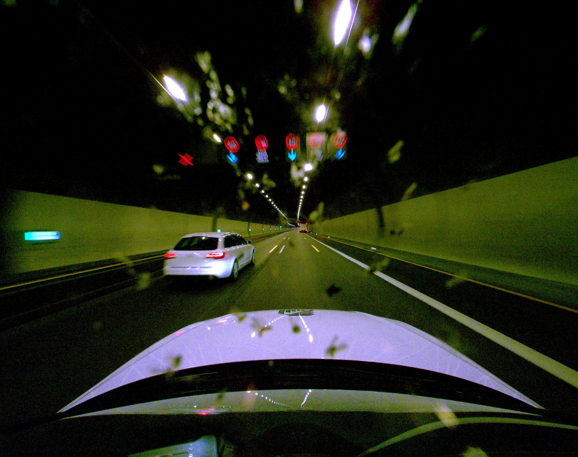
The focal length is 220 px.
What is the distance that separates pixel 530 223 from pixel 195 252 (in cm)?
906

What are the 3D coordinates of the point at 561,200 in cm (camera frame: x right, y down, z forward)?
(680, -66, 548)

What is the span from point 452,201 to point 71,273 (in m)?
15.1

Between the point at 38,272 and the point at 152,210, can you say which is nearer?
the point at 38,272

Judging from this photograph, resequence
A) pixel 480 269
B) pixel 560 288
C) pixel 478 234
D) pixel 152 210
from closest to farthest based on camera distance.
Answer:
pixel 560 288, pixel 480 269, pixel 478 234, pixel 152 210

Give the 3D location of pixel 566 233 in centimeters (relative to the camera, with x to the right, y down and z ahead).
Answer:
(678, 16, 535)

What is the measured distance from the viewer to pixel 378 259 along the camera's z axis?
1037cm

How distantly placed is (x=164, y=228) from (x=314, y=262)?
1302 centimetres

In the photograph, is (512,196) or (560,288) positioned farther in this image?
(512,196)

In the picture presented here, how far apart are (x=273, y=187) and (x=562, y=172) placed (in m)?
30.5

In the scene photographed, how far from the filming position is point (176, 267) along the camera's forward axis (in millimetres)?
4447

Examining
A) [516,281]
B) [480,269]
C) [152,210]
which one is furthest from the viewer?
[152,210]

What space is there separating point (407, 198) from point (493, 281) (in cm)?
758

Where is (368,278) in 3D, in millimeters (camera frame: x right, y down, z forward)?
(2297, 1543, 6570)

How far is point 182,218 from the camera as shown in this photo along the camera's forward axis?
63.4 feet

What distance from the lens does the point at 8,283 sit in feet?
20.7

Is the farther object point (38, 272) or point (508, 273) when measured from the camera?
point (38, 272)

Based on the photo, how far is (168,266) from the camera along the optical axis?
4.45 m

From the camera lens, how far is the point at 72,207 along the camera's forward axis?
381 inches

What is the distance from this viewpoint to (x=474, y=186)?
788 centimetres

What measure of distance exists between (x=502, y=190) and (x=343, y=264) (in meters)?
5.81

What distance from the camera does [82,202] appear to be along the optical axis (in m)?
10.1

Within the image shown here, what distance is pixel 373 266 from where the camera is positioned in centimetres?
852
